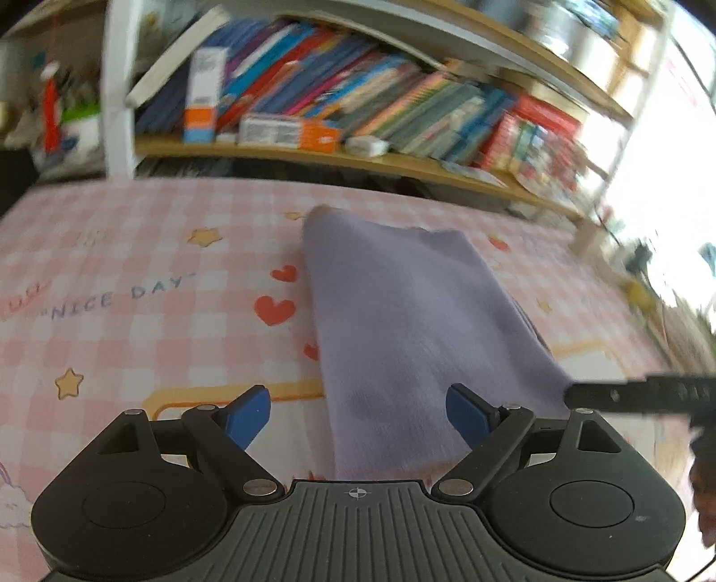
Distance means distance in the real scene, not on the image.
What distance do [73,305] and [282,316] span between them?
0.194 metres

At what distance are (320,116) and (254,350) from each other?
40.8 cm

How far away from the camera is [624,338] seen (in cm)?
39.9

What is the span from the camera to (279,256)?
0.323 meters

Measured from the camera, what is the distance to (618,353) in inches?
14.40

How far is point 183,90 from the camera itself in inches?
14.40

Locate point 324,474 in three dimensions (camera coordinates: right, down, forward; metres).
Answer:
(-0.021, 0.100, 0.186)

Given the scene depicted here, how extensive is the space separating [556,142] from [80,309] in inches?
32.53

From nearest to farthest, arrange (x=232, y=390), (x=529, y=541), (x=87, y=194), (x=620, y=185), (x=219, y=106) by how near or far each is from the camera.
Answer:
(x=529, y=541) → (x=232, y=390) → (x=87, y=194) → (x=219, y=106) → (x=620, y=185)

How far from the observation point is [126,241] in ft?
0.933

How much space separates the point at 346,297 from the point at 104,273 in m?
0.232

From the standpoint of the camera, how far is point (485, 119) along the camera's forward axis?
0.517 m

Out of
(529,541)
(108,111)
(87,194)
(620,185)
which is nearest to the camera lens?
(529,541)

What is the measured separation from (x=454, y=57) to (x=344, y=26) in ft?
1.072

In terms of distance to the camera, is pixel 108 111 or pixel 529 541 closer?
pixel 529 541

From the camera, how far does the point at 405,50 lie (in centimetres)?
37.9

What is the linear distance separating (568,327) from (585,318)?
0.062 m

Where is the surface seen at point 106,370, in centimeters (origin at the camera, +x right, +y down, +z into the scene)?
(-18.2, 4.3, 18.9)

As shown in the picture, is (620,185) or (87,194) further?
(620,185)

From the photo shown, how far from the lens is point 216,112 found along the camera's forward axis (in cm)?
38.7

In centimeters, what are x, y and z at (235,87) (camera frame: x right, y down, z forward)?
(-18.5, -33.3, 39.7)

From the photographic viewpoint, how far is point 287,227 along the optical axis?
1.195ft

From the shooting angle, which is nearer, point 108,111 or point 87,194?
point 108,111
